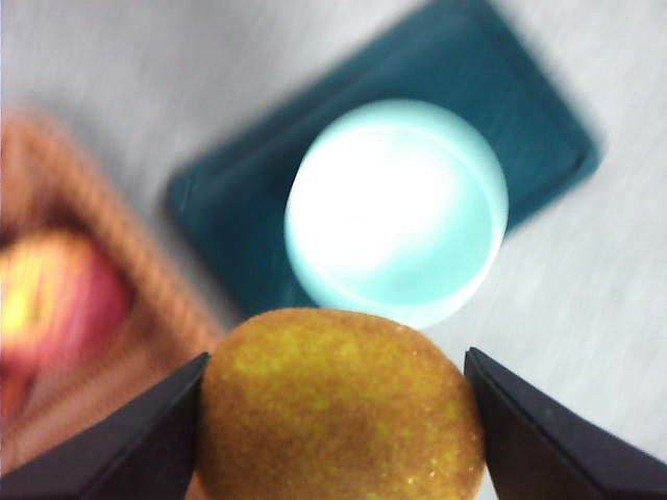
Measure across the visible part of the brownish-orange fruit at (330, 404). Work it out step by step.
Physical size ~ 5.9 cm
Edges: (201, 404), (474, 404)
Size in the image = 474 - 201 = 273 px
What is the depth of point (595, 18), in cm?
32.5
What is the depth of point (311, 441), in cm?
8.7
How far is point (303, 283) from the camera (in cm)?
31.3
